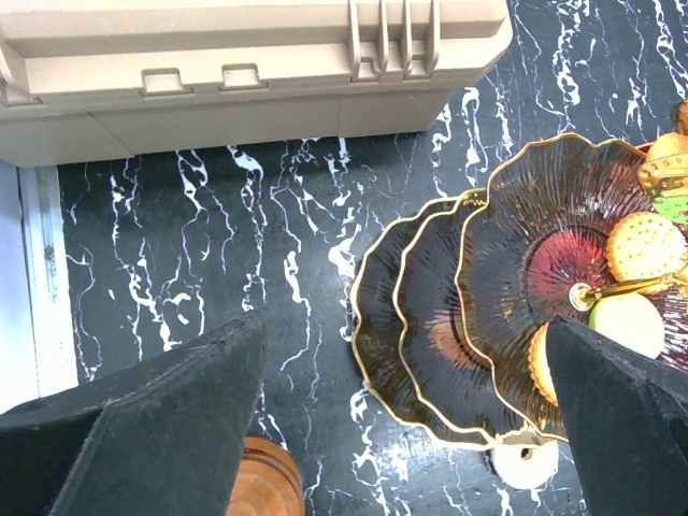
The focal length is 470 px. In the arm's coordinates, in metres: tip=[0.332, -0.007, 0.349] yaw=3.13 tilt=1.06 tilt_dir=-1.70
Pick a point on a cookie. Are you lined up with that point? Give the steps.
Cookie: pixel (625, 317)
Going straight down, the gripper lands at: (342, 334)
Offset right in the image ≈ 0.144 m
Offset up in the image ≈ 0.007 m
Image right, in the arm's axes = (cos(yaw), sin(yaw)) = (cos(3.13), sin(3.13)) = (-1.000, 0.012)
Image up, in the arm's axes = (-sin(yaw), cos(yaw)) = (-0.012, -1.000)
Move = offset right × image right + offset up × image up = 0.144 × (-1.000, 0.012) + 0.007 × (-0.012, -1.000) = (-0.144, -0.005) m
Target = tip + move = (0.332, -0.007) + (-0.144, -0.005) = (0.188, -0.012) m
Length of the move = √((-0.144)² + (-0.005)²) = 0.144 m
Lined up (within 0.02 m)? 0.144 ≥ 0.02, so no
